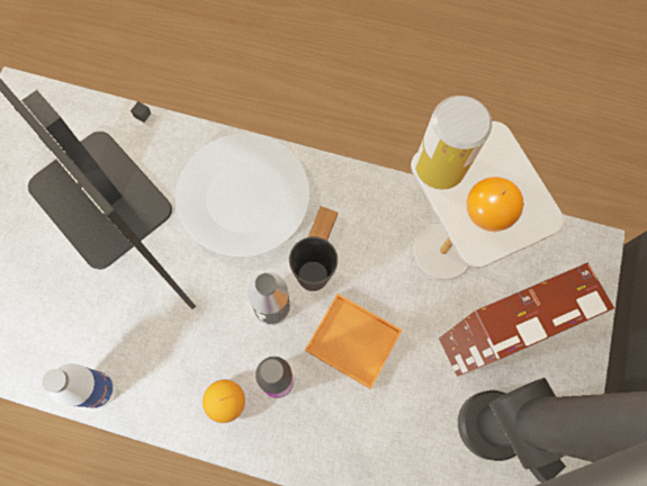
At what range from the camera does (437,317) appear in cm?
97.8

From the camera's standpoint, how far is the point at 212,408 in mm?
871

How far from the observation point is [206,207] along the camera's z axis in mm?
1022

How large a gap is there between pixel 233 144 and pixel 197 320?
0.31 meters

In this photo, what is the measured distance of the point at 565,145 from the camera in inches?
77.57

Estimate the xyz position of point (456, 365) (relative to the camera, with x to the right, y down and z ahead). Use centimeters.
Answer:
(20.5, 18.8, 92.6)

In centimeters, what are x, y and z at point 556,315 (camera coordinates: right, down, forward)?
(29.2, 9.1, 75.5)

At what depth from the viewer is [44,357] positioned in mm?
942

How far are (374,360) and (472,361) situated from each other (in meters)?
0.17

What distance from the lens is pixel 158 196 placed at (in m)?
1.02

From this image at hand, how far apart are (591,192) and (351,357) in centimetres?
130.9

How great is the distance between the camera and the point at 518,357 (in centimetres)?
96.1

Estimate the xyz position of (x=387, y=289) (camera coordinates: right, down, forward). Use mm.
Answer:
(106, 77, 990)

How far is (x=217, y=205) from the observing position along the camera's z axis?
40.33 inches

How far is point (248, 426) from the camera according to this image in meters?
0.92
